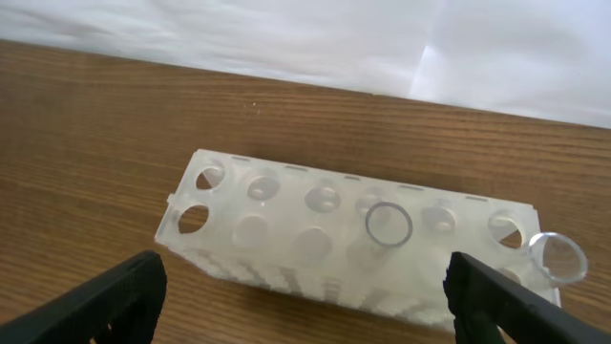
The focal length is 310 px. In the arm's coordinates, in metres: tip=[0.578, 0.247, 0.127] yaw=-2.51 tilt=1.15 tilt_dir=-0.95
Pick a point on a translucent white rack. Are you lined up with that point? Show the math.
Translucent white rack: pixel (329, 237)
Where the gripper would land if it went straight down: (318, 320)
Gap right in the image ≈ 0.008 m
Gap up in the image ≈ 0.028 m
Image right, in the arm's axes = (cos(yaw), sin(yaw)) = (cos(-2.51), sin(-2.51)) = (-0.807, -0.590)
Image up, in the arm's axes = (-sin(yaw), cos(yaw)) = (0.590, -0.807)
Move = gap right × image right + gap up × image up = 0.008 × (-0.807, -0.590) + 0.028 × (0.590, -0.807) = (0.010, -0.027) m
Target = tip + move = (0.578, 0.247) + (0.010, -0.027) = (0.588, 0.220) m
Length of the move = √(0.010² + (-0.027)²) = 0.029 m
Lined up (within 0.02 m)? 0.029 ≥ 0.02, so no
